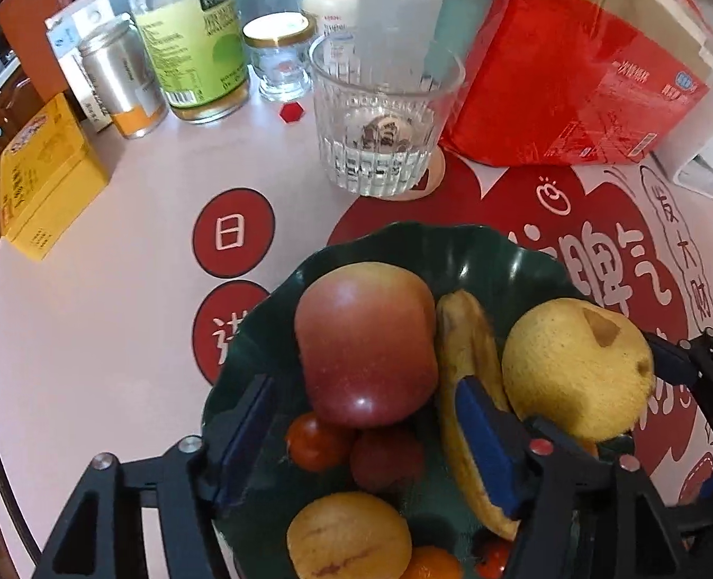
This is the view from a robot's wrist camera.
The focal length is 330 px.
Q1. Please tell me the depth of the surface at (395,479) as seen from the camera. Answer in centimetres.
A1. 11.7 centimetres

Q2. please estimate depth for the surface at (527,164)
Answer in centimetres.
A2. 21.4 centimetres

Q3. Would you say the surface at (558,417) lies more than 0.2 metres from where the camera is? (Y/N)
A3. N

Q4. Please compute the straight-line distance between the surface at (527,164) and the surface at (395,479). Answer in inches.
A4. 9.1 inches

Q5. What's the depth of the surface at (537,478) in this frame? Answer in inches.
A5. 2.4 inches

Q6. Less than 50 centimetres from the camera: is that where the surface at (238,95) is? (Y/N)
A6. Y

